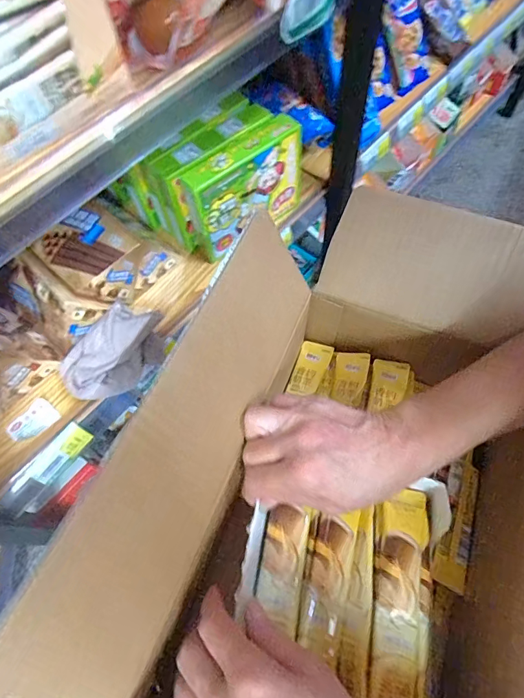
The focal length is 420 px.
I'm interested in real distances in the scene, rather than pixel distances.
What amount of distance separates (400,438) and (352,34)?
1.589ft

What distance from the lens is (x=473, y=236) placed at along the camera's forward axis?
36.6 cm

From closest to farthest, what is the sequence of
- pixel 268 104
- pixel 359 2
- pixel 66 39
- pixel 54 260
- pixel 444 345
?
pixel 66 39
pixel 444 345
pixel 359 2
pixel 54 260
pixel 268 104

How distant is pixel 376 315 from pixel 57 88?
1.030ft

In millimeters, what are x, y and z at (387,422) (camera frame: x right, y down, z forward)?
(90, 53, 303)

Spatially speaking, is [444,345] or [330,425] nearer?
[330,425]

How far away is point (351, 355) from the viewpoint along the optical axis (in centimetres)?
45.8

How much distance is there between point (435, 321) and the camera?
391 mm

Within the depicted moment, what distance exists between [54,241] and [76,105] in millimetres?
284

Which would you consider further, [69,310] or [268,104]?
[268,104]

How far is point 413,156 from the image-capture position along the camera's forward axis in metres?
1.054

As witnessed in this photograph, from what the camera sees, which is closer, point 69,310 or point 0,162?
point 0,162

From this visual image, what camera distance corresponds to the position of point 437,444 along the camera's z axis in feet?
0.961

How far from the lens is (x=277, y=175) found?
0.589 metres

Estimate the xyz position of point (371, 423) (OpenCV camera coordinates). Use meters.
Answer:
(0.078, 0.053, 0.303)

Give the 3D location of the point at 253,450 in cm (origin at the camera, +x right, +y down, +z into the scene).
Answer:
(-0.6, 7.6, 31.7)

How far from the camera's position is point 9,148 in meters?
0.296

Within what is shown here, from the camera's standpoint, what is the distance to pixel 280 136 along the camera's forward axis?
1.816ft

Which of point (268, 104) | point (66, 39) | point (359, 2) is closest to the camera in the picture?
point (66, 39)

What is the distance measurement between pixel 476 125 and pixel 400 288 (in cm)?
126.6

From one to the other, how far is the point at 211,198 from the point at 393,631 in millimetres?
484

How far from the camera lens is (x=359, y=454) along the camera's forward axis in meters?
0.288

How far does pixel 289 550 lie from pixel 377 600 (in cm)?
7.3
